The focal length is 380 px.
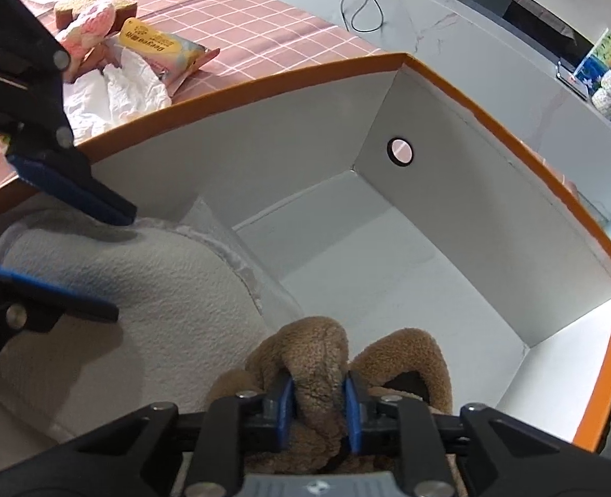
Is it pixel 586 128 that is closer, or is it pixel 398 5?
pixel 586 128

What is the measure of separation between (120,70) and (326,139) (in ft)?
0.675

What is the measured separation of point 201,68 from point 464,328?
35.0 centimetres

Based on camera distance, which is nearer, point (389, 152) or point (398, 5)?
point (389, 152)

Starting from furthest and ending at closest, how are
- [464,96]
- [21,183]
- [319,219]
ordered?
[319,219]
[464,96]
[21,183]

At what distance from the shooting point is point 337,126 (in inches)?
9.98

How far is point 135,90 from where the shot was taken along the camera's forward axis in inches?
11.15

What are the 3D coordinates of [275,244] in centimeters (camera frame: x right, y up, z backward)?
(-2.0, 0.3, -26.0)

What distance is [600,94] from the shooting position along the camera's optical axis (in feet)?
3.529

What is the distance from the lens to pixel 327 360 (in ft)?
0.434

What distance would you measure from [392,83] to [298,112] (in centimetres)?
8.3

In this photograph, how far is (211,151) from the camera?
0.186 m

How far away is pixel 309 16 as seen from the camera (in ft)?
1.672

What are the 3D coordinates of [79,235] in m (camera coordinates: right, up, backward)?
(-0.088, 0.007, -0.134)

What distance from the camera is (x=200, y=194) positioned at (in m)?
0.207

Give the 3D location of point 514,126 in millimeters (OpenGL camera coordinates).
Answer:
(789, 489, -1289)

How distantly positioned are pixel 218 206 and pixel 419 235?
0.513ft

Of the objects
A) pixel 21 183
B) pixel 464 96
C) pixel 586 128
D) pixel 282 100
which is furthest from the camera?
pixel 586 128

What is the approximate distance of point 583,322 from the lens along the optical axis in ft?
0.676

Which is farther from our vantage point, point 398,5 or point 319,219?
point 398,5

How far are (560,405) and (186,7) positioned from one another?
1.973ft

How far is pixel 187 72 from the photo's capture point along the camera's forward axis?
33.2cm

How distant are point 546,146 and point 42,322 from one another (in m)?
1.578
